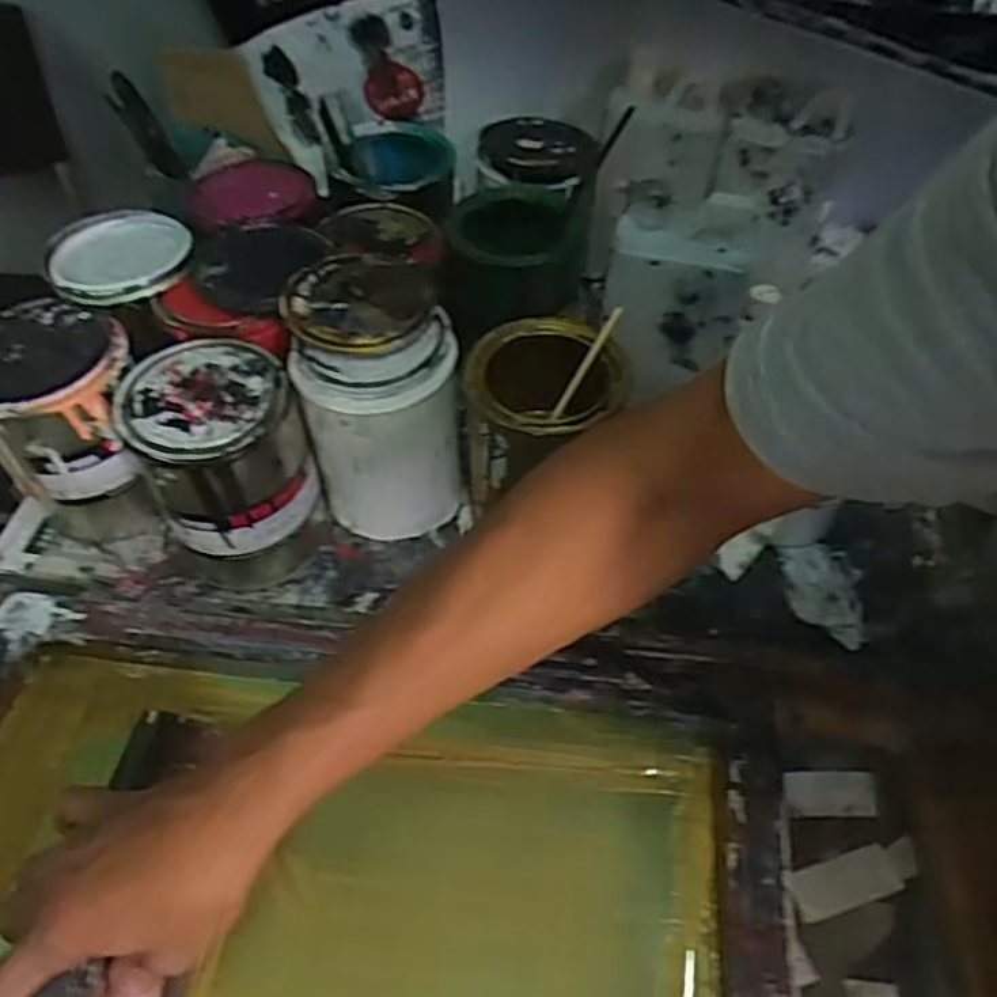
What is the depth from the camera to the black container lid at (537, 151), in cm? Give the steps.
Edges: (477, 145), (596, 156)
Physical span across the line of sight ≈ 10.5 cm
Apparent span = sqrt((596 - 477)^2 + (156 - 145)^2) = 120 px
Focal length ≈ 800 px
Depth = focal length * physical span / apparent span = 800 * 10.5 / 120 = 70.0 cm
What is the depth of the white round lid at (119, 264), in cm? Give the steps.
Edges: (46, 271), (193, 241)
Physical span across the line of sight ≈ 11.3 cm
Apparent span = sqrt((193 - 46)^2 + (271 - 241)^2) = 150 px
Depth = focal length * physical span / apparent span = 800 * 11.3 / 150 = 60.3 cm
